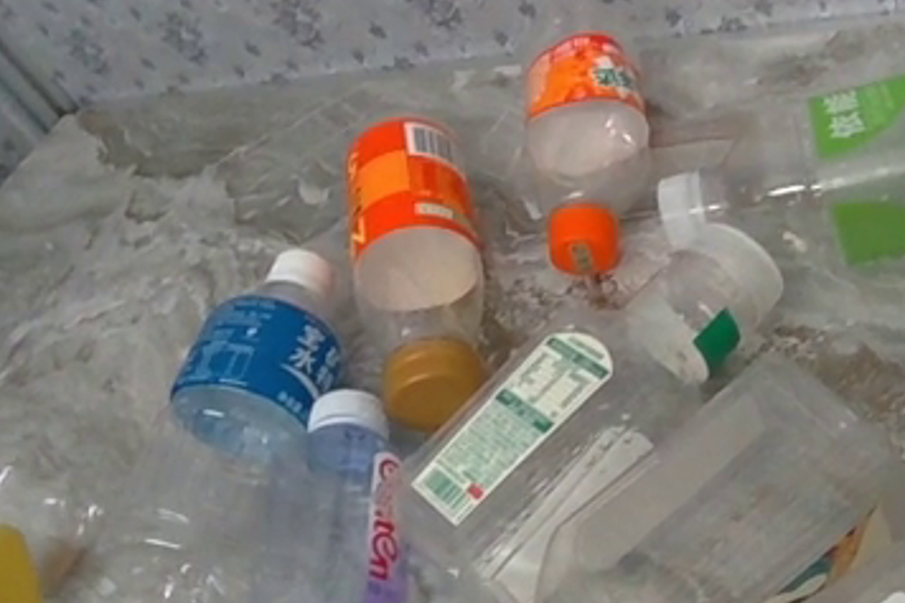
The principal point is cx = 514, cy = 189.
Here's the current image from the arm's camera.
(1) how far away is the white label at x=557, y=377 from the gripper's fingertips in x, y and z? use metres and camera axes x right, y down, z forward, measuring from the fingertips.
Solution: [0.014, 0.028, 0.242]
